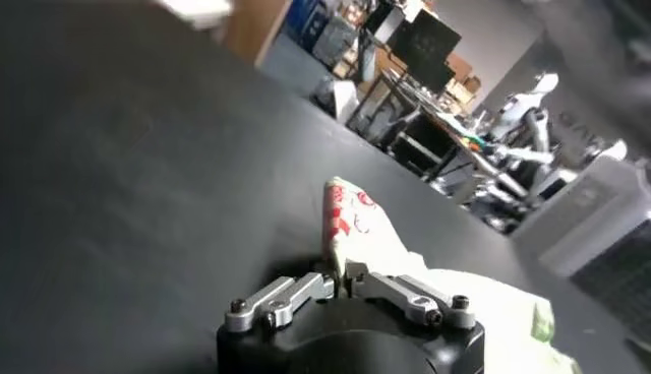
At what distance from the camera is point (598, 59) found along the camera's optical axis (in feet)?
21.549

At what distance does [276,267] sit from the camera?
240mm

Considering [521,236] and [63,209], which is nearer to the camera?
[63,209]

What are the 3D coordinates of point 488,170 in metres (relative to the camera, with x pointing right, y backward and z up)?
(0.800, -1.638, 0.088)

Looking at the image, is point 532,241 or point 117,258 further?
point 532,241

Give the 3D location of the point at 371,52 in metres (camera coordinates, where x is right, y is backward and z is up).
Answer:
(0.509, -3.722, 1.514)

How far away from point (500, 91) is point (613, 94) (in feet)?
6.674

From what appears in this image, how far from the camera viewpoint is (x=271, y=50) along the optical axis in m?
4.675

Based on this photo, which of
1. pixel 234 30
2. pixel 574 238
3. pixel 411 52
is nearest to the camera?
pixel 234 30

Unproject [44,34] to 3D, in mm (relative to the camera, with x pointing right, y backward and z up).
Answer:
(-244, -287, 133)

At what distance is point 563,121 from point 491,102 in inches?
60.06

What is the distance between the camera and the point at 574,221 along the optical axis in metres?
1.318

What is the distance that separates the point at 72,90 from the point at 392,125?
2.204 meters

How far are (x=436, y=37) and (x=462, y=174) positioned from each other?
1969mm

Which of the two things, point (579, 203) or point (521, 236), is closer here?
point (579, 203)

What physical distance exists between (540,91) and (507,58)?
5.496 m

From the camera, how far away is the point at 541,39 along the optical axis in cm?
683.6

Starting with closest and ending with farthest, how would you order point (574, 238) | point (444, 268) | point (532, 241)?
point (444, 268) < point (574, 238) < point (532, 241)

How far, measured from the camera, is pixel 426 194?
0.616 m

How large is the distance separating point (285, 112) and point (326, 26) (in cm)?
653.9

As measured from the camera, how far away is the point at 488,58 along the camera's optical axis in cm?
733.4

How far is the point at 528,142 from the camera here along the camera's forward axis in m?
2.767

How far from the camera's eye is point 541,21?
6732 mm
